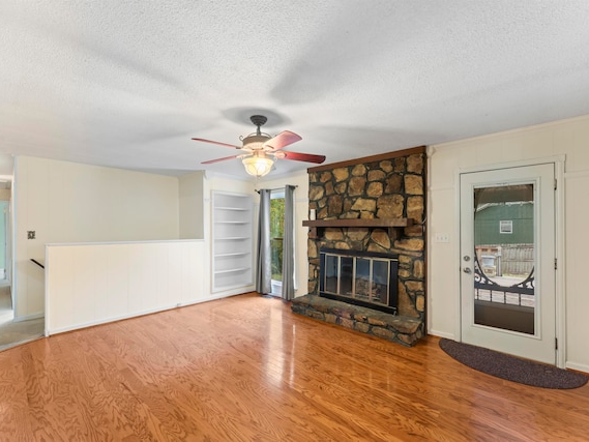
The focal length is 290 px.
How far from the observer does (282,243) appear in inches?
241

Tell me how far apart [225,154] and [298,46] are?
2762 millimetres

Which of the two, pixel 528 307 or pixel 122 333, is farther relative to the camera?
pixel 122 333

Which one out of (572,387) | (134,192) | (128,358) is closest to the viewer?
(572,387)

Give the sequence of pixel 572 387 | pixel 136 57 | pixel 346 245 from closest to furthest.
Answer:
1. pixel 136 57
2. pixel 572 387
3. pixel 346 245

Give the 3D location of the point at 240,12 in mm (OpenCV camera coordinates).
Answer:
(-270, -1041, 1434)

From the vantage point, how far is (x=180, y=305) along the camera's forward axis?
201 inches

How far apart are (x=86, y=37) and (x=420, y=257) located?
392cm

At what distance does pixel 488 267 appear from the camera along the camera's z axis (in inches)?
133

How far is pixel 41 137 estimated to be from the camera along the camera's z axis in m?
3.38

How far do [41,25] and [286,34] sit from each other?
129 cm

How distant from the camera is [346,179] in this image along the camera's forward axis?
183 inches

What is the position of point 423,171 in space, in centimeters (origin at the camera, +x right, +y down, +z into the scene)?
(172, -66, 382)

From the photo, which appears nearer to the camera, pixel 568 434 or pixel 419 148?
pixel 568 434

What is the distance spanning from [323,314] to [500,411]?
2364 mm

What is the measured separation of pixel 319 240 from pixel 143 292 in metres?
3.02

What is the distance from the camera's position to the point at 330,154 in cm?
423

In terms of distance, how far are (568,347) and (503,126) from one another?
2.35 meters

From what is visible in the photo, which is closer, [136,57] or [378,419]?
[136,57]

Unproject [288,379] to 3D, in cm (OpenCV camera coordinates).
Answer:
(-6, 148, 269)

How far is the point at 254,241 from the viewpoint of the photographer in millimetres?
6343

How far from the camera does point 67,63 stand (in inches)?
72.9

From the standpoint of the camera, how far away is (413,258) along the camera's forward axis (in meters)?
3.90
